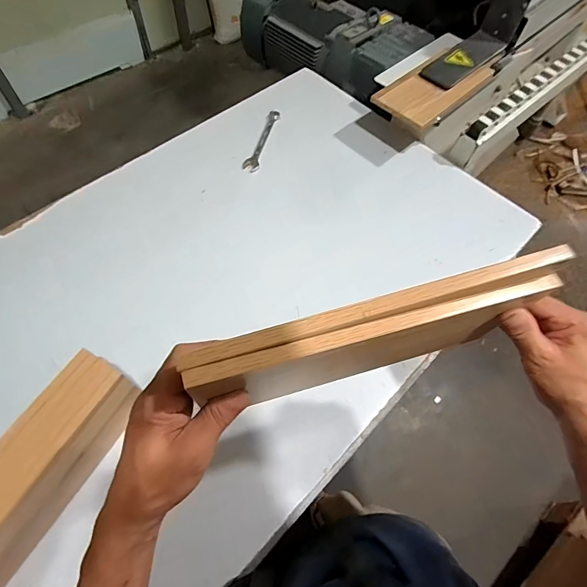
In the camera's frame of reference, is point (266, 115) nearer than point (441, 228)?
No

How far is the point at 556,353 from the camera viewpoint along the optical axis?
31.6 cm

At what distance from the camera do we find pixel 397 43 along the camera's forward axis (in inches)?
38.67

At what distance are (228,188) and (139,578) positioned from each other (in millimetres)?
671

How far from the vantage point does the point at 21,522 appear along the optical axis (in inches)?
15.82

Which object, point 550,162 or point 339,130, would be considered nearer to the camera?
point 339,130

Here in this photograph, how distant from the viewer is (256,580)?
422 mm

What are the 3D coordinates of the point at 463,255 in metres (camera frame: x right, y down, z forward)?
(0.338, -0.076, 0.729)

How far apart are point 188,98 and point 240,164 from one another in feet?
6.779

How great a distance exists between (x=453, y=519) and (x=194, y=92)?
9.114 ft

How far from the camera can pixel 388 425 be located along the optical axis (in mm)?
1383

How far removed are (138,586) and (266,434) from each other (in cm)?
28.4

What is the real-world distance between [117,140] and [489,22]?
2126mm

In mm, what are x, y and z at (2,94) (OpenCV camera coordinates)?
(-1611, -1102, 2038)

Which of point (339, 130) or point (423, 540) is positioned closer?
point (423, 540)

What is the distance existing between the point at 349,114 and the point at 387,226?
34.4cm

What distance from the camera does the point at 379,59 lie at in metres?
0.918

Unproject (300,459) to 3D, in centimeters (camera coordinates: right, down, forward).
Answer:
(1.1, 23.8, 52.9)

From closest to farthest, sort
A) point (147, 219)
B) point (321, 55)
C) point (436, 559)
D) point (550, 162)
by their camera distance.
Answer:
point (436, 559), point (147, 219), point (321, 55), point (550, 162)

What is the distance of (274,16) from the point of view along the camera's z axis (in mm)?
1131

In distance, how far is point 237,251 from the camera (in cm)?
79.6

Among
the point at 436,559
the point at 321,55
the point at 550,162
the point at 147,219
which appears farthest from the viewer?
the point at 550,162

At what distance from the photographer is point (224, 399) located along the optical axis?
281mm
